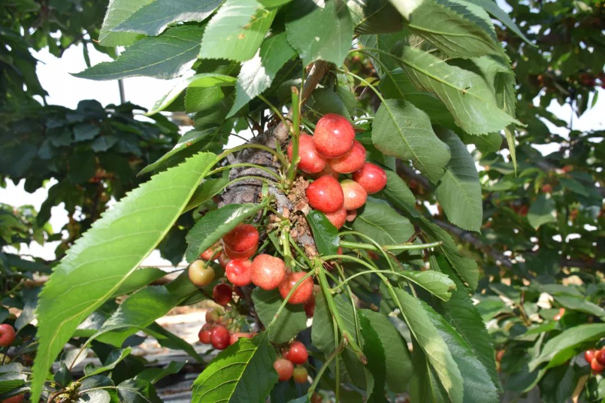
Prompt: Can I get the width of the cluster of cherries located at (333, 163)?
Response: A grasp on the cluster of cherries located at (333, 163) requires a jaw opening of about 4.2 centimeters.

Prompt: How long is the cluster of cherries located at (333, 163), as best you can tell?
Response: The longest measurement of the cluster of cherries located at (333, 163) is around 5.9 centimeters.

Prompt: How far would I have to move to get from the green leaf located at (153, 57) to the cluster of cherries located at (333, 163) in a straight line?
Response: Straight-line distance, the green leaf located at (153, 57) to the cluster of cherries located at (333, 163): 11.7 centimeters.

Prompt: will need to grip the ripe red cherry located at (333, 136), how wide is it
Response: The ripe red cherry located at (333, 136) has a width of 2.2 centimeters.

